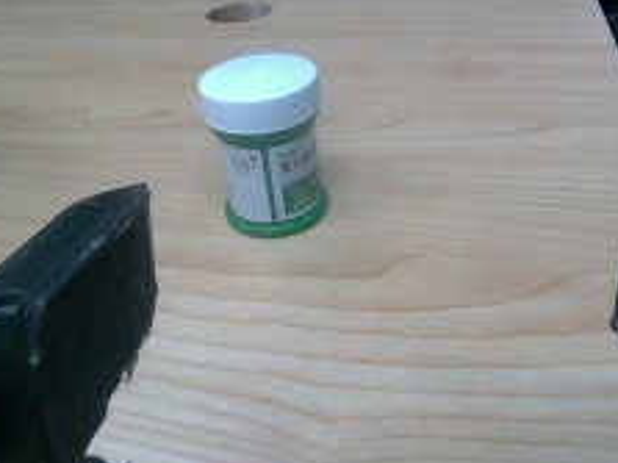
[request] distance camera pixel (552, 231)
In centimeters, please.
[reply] 20.4 centimeters.
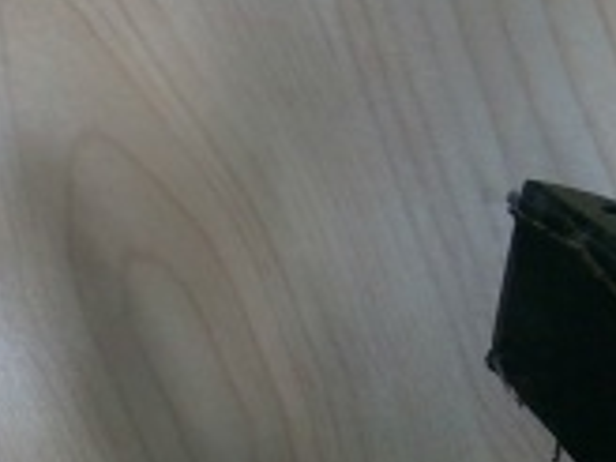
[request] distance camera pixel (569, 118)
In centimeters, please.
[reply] 15.4 centimeters.
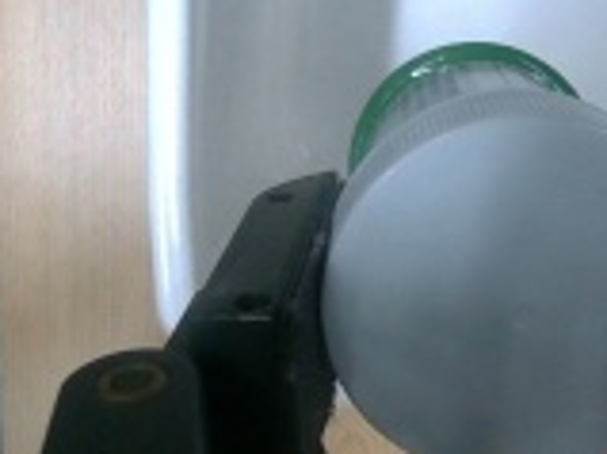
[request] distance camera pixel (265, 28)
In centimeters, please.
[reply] 26.6 centimeters.
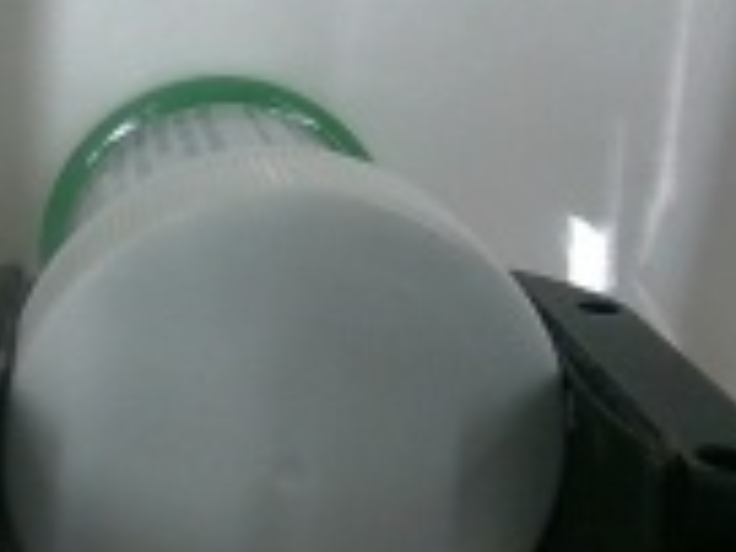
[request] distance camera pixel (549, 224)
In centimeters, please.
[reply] 14.8 centimeters.
